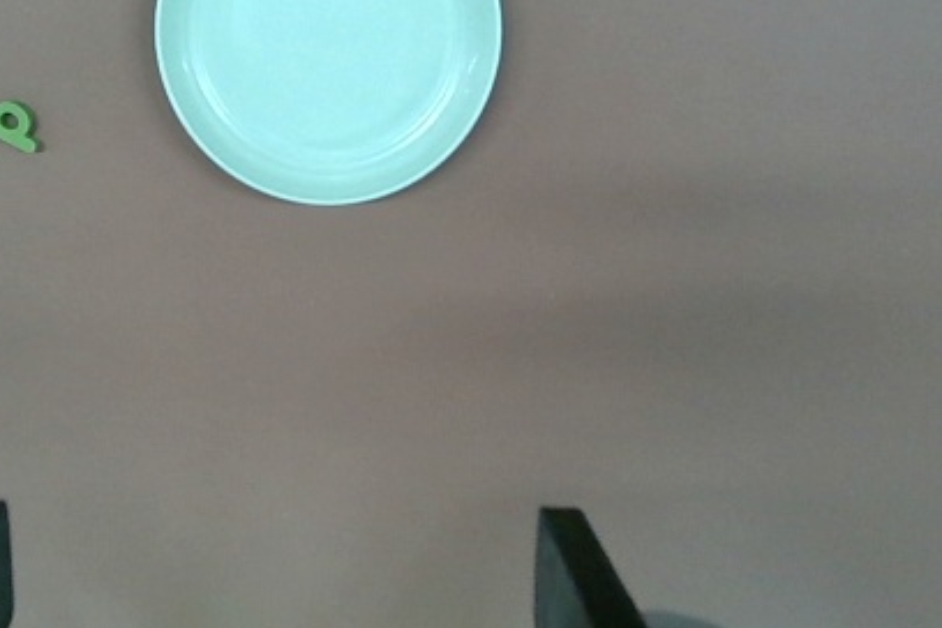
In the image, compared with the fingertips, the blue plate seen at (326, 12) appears higher.
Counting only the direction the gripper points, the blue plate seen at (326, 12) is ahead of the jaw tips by 38.3 centimetres.
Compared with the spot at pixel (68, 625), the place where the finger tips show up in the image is higher.
